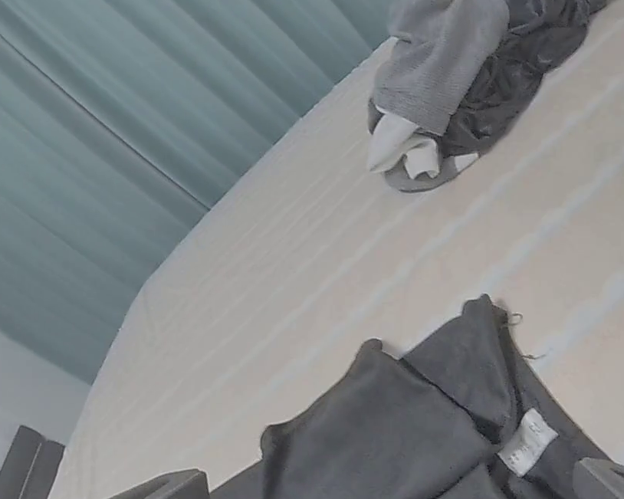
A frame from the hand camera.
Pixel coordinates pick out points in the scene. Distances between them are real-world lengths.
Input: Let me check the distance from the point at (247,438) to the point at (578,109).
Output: 43.4 cm
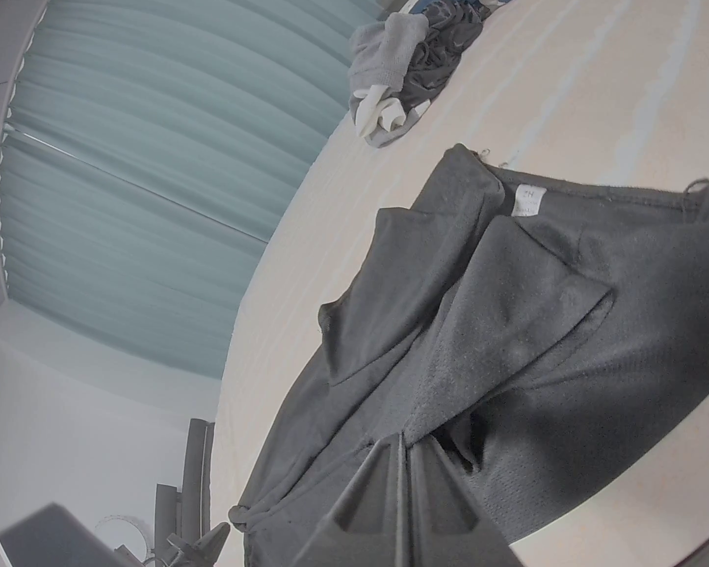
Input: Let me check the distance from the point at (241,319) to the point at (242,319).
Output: 8.3 cm
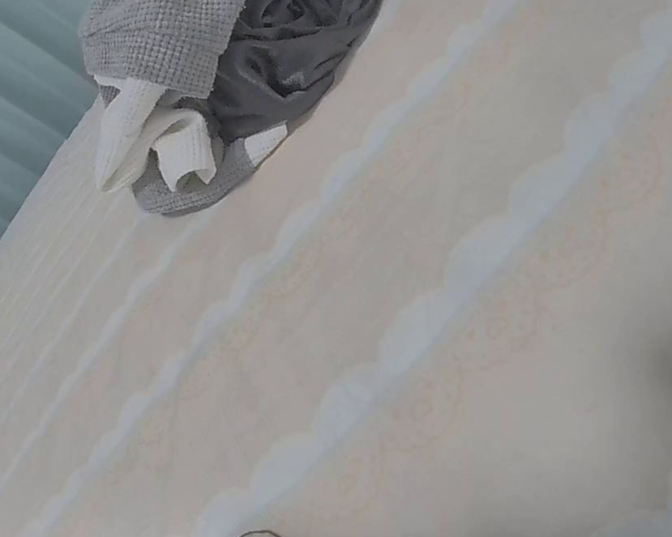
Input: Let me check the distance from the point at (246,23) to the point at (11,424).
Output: 33.5 cm
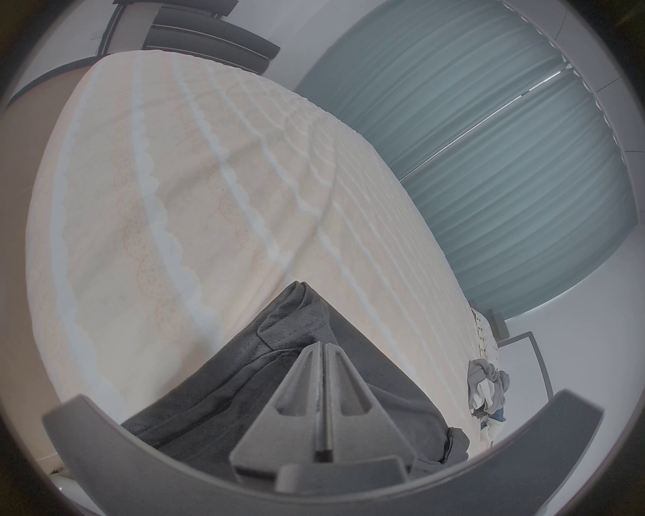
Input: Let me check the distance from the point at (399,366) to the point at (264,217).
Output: 24.4 cm
